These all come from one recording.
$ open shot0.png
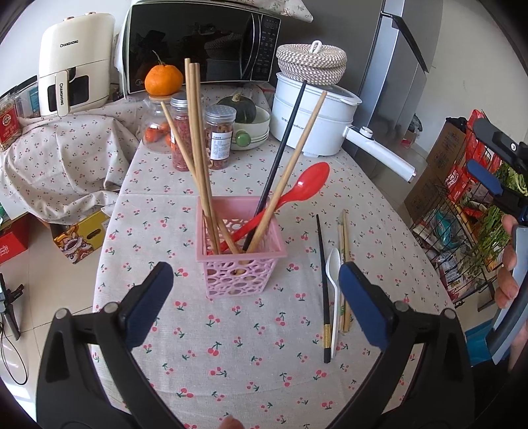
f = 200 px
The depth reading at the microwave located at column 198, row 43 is 38.3 cm.
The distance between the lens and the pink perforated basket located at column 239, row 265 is 17.6 cm.
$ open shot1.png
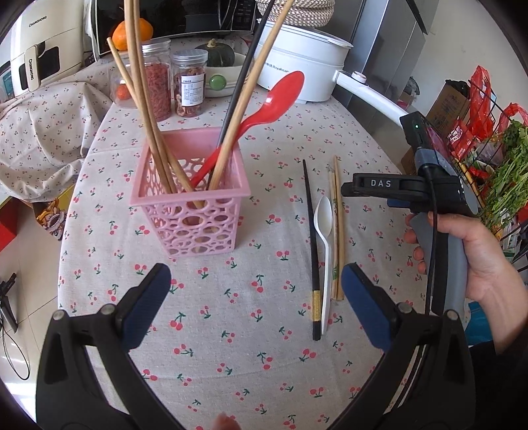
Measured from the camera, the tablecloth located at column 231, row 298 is 17.8 cm away.
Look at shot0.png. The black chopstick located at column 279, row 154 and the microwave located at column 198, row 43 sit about 44.9 cm from each other.
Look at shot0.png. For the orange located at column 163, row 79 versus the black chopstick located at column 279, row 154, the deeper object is the orange.
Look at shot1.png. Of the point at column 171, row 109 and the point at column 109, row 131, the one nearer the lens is the point at column 109, row 131.
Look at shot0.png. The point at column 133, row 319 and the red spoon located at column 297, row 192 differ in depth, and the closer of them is the point at column 133, row 319.
